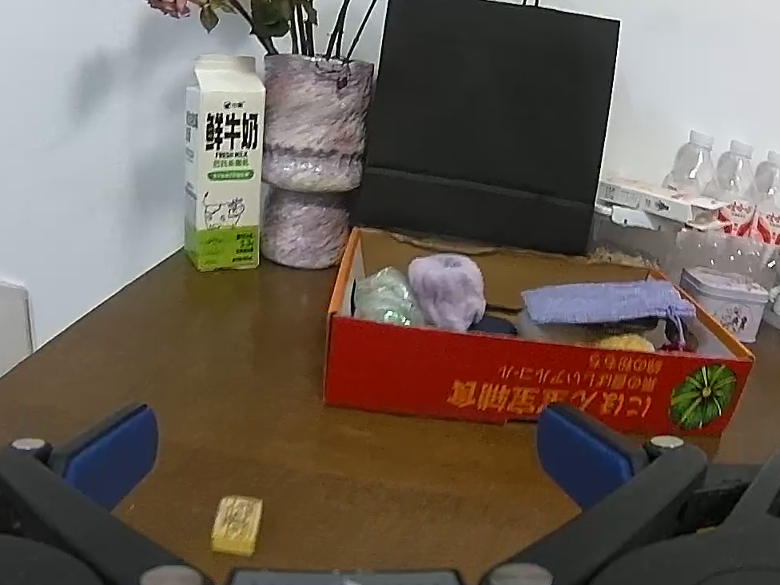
Could you tell me whether the milk carton would fit into a gap 10 centimeters wide?
yes
Could you tell me how long the milk carton is in the real world?
I'd guess 23.5 centimeters.
How much distance lies between the black paper bag seen at <491, 97> and the milk carton seen at <224, 101>, point to point?
I'd say 28.0 centimeters.
Depth to the bottle seen at <734, 180>, please.
Close to 65.3 centimeters.
